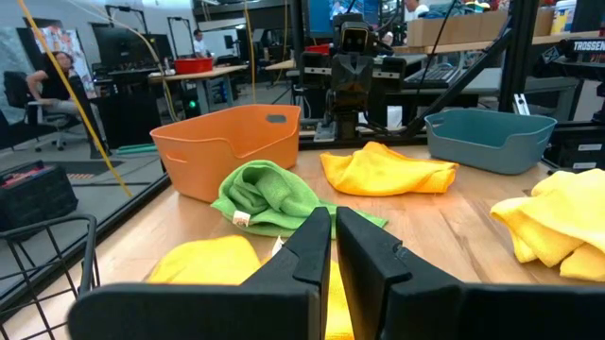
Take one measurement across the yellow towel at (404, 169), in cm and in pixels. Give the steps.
Physical span ≈ 23.0 cm
Edges: (323, 169), (456, 169)
Span in pixels = 456 − 323 = 133 px
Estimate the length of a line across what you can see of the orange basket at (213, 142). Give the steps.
Physical span ≈ 25.6 cm
Edges: (167, 169), (298, 133)
Span in pixels = √((298 − 167)² + (169 − 133)²) = 136 px
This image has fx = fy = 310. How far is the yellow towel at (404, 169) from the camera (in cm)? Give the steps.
Distance = focal length × physical span / span in pixels = 310 × 23.0 / 133 = 53.6 cm
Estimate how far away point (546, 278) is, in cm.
30.5
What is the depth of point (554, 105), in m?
2.36
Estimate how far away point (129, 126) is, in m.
4.34
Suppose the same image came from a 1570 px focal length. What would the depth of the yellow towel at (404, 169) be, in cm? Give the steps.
Distance = focal length × physical span / span in pixels = 1570 × 23.0 / 133 = 271.5 cm
